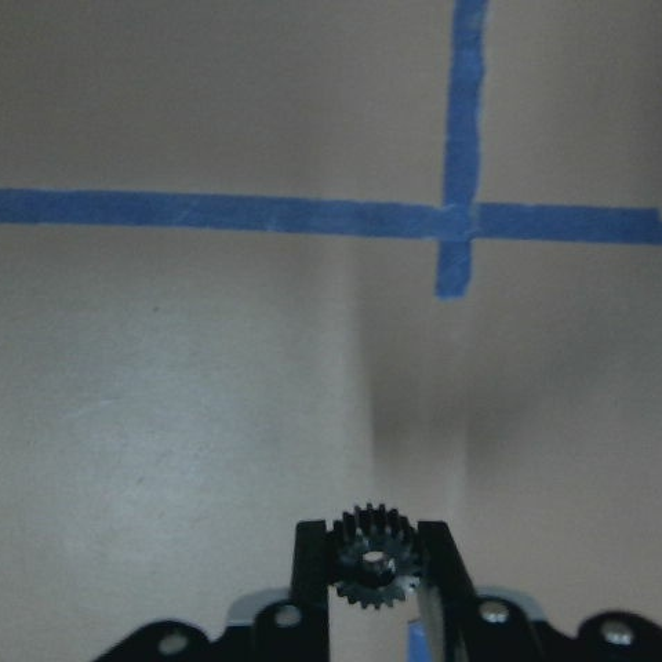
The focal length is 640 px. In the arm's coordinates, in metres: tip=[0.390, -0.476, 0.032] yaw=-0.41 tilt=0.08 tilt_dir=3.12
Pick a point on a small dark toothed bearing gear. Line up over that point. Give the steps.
Small dark toothed bearing gear: at (373, 559)
Going straight down, the gripper lands at: (372, 566)
Error right in the picture ≈ 0.000 m
Error up in the picture ≈ 0.007 m
Picture right, in the arm's axes = (cos(yaw), sin(yaw)) = (cos(-0.41), sin(-0.41)) = (0.917, -0.399)
Picture up, in the arm's axes = (-sin(yaw), cos(yaw)) = (0.399, 0.917)
Move = error right × picture right + error up × picture up = 0.000 × (0.917, -0.399) + 0.007 × (0.399, 0.917) = (0.003, 0.006) m
Goal = tip + move = (0.390, -0.476) + (0.003, 0.006) = (0.393, -0.470) m
Length of the move = √(0.003² + 0.006²) = 0.007 m
Lined up to begin with (within 0.02 m)? 0.007 < 0.02, so yes
